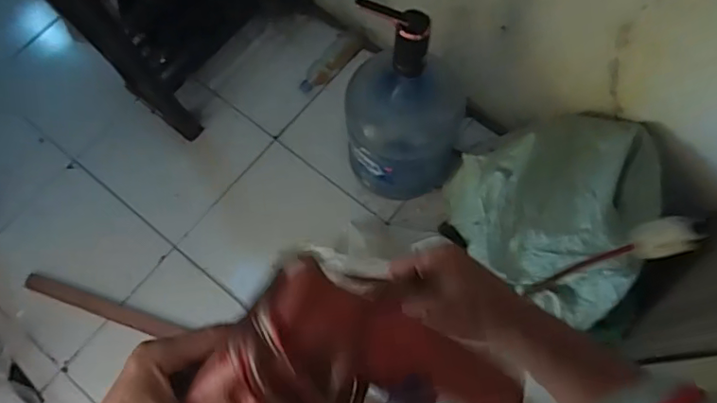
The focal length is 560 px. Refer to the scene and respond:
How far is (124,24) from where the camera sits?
5.163 ft

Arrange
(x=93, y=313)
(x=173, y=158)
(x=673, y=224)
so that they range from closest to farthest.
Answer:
(x=673, y=224), (x=93, y=313), (x=173, y=158)

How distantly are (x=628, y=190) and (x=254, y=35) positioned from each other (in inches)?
45.05

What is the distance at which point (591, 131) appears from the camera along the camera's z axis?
3.745 feet

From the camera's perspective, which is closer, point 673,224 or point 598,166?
point 673,224

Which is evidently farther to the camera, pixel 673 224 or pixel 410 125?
pixel 410 125

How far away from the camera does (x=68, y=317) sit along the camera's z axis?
1374 mm

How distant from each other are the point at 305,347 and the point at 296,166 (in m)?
1.23

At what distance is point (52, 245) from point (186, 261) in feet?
1.23

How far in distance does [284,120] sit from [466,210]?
0.60 meters

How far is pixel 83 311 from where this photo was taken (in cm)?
138.7

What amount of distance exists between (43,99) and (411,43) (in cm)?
117.2

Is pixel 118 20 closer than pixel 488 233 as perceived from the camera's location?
No

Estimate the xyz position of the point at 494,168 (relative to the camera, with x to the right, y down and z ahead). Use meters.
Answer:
(0.283, -0.068, 1.159)

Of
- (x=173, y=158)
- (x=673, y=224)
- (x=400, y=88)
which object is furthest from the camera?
(x=173, y=158)

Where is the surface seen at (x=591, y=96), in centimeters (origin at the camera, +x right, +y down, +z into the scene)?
(49.1, -22.2, 117.1)

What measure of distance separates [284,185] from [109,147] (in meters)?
0.50

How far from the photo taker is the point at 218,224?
1488 millimetres

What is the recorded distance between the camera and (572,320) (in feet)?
3.60

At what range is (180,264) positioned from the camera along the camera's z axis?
4.708ft

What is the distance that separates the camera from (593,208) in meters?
1.02

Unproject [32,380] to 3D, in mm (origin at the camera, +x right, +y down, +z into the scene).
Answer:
(-769, 423, 1313)

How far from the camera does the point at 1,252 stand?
1.47 m
